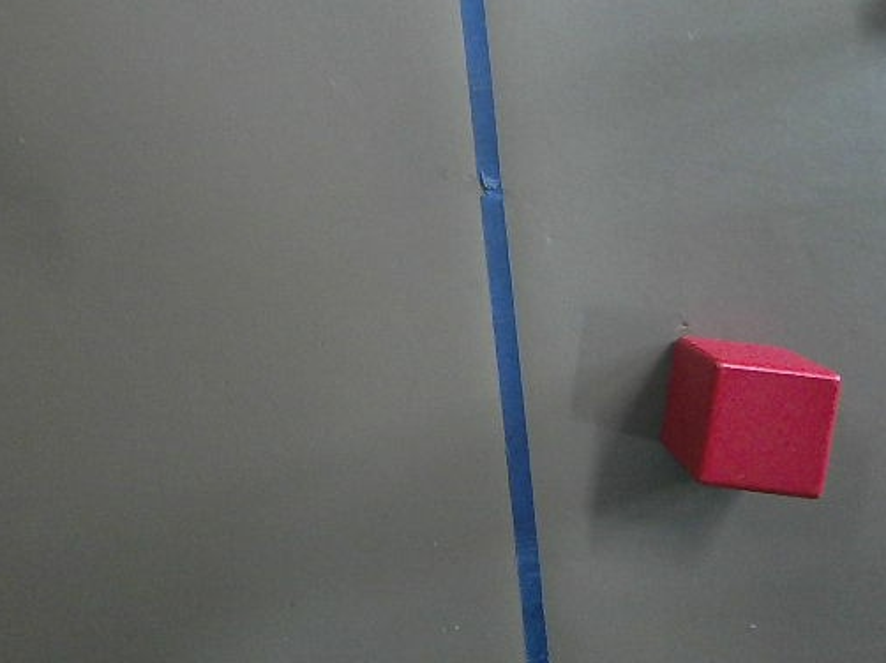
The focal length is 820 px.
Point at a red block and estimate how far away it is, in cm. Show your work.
Position in the image: (750, 408)
Opposite edges: (668, 405), (832, 428)
Apparent size = √((832 − 668)² + (428 − 405)²) = 166 px
True size ≈ 6.3 cm
Depth = focal length × true size / apparent size = 820 × 6.3 / 166 = 31.1 cm
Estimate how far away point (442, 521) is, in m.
0.360
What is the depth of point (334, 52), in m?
0.343
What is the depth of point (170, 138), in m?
0.345
